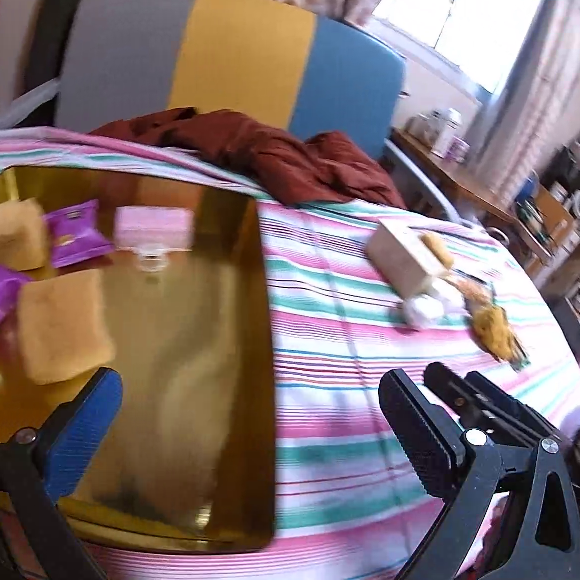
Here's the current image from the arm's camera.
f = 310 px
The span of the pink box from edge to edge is 69 mm.
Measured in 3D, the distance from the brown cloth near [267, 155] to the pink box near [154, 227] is 214 mm.
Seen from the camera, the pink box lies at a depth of 249 mm.
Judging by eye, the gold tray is 180 mm from the camera.
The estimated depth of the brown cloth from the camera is 390 mm.
